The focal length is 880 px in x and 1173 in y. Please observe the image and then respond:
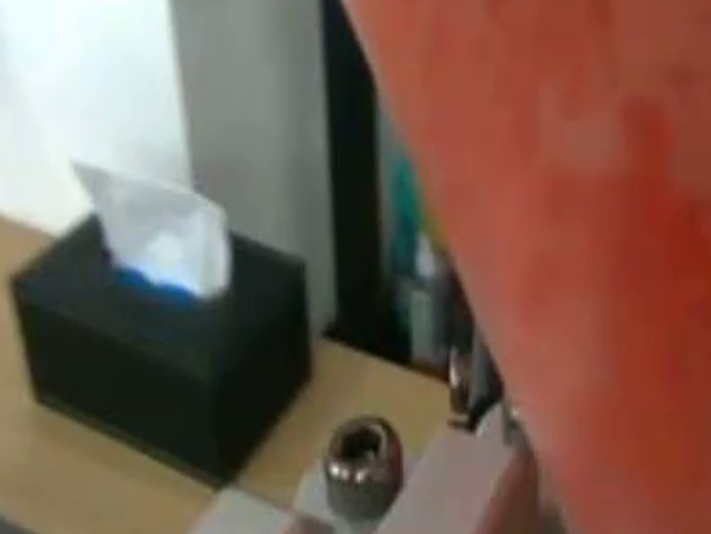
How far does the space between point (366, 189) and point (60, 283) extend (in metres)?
0.319

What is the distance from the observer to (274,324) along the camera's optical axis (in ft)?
2.404

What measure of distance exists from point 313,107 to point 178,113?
0.612 ft

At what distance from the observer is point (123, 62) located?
2.765ft

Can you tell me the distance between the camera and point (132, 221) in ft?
2.393

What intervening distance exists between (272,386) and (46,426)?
0.190m

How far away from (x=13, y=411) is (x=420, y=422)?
0.341m

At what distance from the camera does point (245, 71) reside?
34.85 inches

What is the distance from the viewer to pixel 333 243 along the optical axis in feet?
3.477

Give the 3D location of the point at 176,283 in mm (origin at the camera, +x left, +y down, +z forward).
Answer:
(137, 8, 739)

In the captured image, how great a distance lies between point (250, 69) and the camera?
89.1cm

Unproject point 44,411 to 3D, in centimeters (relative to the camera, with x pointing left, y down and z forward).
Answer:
(25.3, 8.9, 80.6)

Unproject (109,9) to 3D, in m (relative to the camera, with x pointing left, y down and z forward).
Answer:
(0.213, -0.173, 0.827)

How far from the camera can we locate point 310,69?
3.152 ft

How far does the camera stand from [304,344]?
2.566 ft

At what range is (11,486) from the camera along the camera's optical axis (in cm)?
75.6
